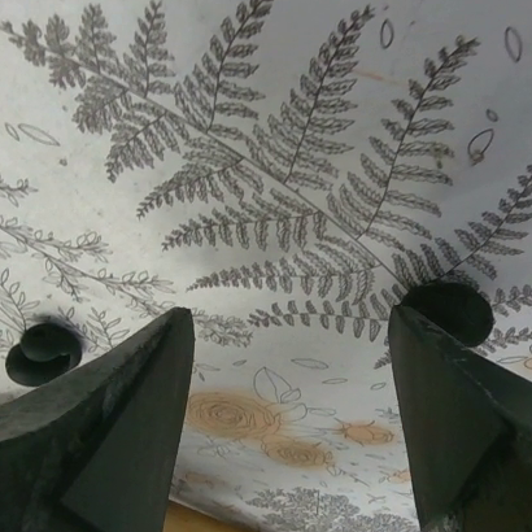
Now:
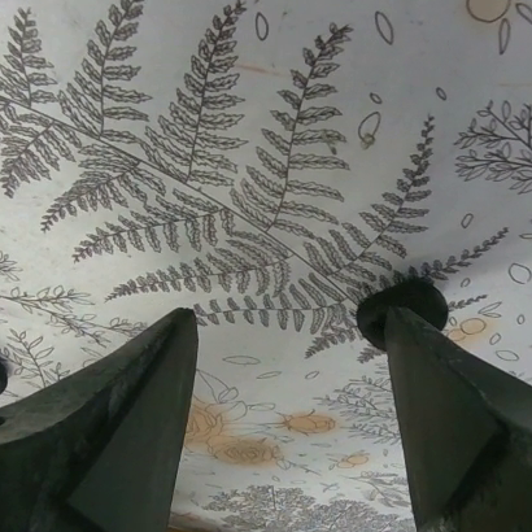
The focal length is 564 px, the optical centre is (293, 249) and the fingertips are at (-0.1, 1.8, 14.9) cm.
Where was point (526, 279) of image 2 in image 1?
out of view
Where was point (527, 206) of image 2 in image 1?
out of view
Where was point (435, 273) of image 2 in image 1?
[523, 298]
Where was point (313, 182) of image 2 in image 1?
[412, 194]
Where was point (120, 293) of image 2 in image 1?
[201, 285]
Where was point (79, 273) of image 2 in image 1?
[166, 261]
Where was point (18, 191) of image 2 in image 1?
[121, 176]
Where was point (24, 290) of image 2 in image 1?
[110, 271]
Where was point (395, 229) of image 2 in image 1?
[489, 249]
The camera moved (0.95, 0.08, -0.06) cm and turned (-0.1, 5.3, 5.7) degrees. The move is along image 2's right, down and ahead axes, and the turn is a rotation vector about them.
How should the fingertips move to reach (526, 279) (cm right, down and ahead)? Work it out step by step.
Same point in image 1: out of view, so can't triangulate
Depth ≈ 16.1 cm
Right of the camera = (x - centre x) * depth / focal length = (526 - 293) * 16.1 / 564 = 6.7 cm
Down from the camera = (y - centre y) * depth / focal length = (279 - 249) * 16.1 / 564 = 0.9 cm
Offset = (right, down, depth) - fingertips = (6.7, 0.9, 16.1) - (-0.1, 1.8, 14.9) = (6.8, -0.9, 1.2) cm
Between the fingers? no
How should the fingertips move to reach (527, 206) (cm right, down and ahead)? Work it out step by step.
Same point in image 1: out of view, so can't triangulate
Depth ≈ 13.9 cm
Right of the camera = (x - centre x) * depth / focal length = (527 - 293) * 13.9 / 564 = 5.8 cm
Down from the camera = (y - centre y) * depth / focal length = (206 - 249) * 13.9 / 564 = -1.1 cm
Offset = (right, down, depth) - fingertips = (5.8, -1.1, 13.9) - (-0.1, 1.8, 14.9) = (5.9, -2.9, -1.0) cm
Between the fingers? no
